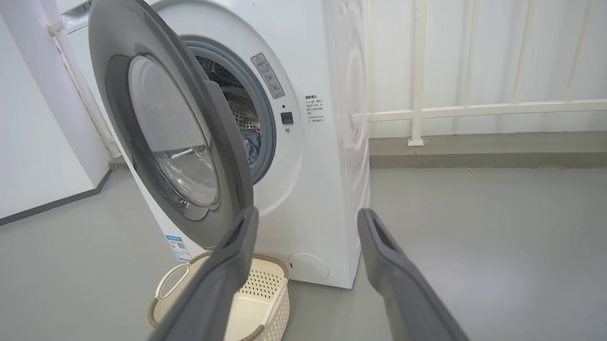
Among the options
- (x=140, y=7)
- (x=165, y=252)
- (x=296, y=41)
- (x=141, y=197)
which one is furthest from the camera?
(x=141, y=197)

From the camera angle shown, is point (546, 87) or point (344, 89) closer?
point (344, 89)

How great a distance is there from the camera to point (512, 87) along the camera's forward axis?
3.523 feet

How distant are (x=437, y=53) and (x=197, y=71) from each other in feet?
3.81

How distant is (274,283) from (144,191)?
44.4cm

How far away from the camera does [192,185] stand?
1.848ft

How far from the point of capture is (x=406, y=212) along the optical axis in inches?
36.09

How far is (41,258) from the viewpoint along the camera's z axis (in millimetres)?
992

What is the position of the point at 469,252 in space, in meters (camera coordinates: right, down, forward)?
(0.464, 0.230, 0.698)

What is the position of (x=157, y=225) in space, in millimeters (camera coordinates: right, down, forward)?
(-646, 243, 1099)

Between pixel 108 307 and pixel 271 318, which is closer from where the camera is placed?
pixel 271 318

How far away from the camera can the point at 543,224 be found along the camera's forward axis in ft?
2.45

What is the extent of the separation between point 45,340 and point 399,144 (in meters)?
1.51

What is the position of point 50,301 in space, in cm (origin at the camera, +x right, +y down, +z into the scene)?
(-81.5, 42.5, 76.0)

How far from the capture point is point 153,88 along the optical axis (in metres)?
0.51

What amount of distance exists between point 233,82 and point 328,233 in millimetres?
373

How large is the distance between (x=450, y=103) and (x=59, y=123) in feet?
6.52

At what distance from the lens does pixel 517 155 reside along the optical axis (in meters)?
1.06

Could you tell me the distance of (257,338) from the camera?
0.43 m

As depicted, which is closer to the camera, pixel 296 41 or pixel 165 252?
pixel 296 41

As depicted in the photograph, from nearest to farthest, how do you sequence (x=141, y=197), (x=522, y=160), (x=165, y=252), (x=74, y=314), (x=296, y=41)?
(x=296, y=41) < (x=74, y=314) < (x=165, y=252) < (x=522, y=160) < (x=141, y=197)

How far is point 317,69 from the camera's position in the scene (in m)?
0.41

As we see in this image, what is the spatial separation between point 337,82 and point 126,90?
1.457 feet
